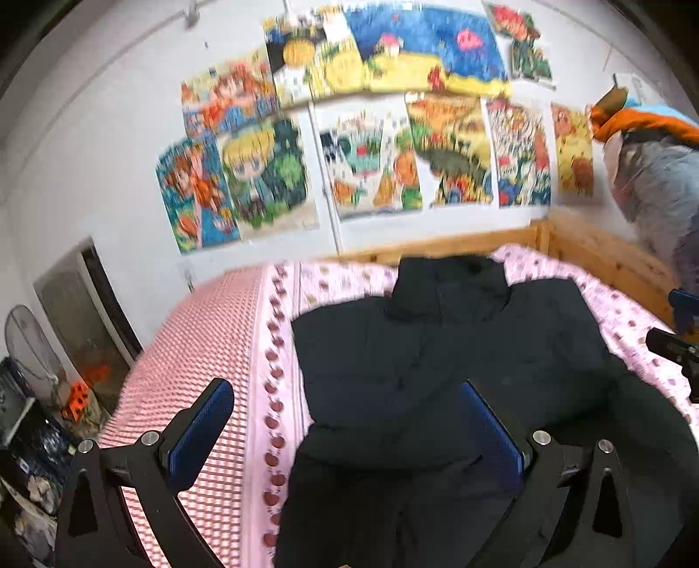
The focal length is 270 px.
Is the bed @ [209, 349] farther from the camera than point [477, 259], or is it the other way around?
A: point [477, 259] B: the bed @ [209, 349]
A

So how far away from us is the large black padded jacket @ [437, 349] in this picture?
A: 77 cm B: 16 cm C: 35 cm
C

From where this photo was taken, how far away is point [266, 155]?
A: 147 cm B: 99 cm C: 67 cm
C

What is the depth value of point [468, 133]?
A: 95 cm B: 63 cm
B

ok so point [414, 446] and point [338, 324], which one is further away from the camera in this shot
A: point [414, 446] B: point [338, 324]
B

